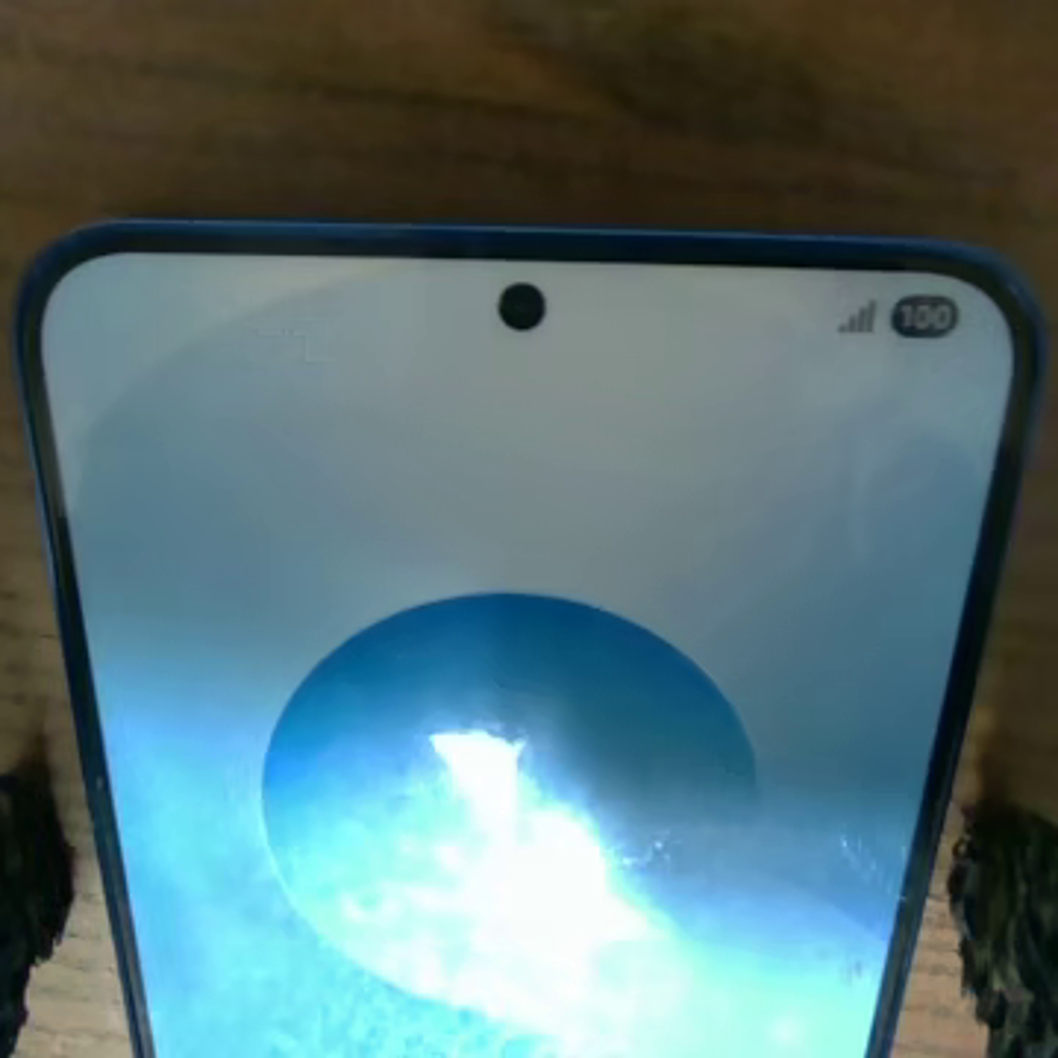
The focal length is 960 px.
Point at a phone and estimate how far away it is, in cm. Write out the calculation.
Pixel: (527, 504)
Opposite edges: (63, 639), (983, 639)
Size in the image = 983 - 63 = 920 px
True size ≈ 8.1 cm
Distance from the camera = focal length × true size / size in the image = 960 × 8.1 / 920 = 8.5 cm
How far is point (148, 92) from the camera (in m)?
0.070
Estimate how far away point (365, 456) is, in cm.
7.7
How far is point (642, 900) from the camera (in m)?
0.091
